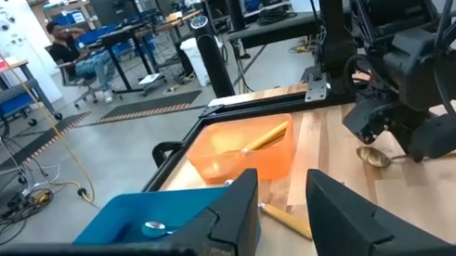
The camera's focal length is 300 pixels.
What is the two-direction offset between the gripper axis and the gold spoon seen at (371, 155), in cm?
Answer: 18.1 centimetres right, then 15.7 centimetres down.
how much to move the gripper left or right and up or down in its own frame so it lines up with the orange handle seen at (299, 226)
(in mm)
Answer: 49 millimetres right, then 210 millimetres down.
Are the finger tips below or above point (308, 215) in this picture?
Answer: Above.
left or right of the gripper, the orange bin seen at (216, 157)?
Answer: Left.
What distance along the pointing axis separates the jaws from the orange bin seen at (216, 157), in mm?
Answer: ~392 millimetres.
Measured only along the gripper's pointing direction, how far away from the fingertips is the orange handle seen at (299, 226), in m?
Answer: ~0.242 metres.
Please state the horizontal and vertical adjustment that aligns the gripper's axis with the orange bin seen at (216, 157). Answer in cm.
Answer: 8.0 centimetres left, then 17.6 centimetres down.
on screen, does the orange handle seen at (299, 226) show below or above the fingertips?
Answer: Below.
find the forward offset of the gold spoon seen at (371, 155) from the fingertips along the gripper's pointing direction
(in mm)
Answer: ~358 millimetres.
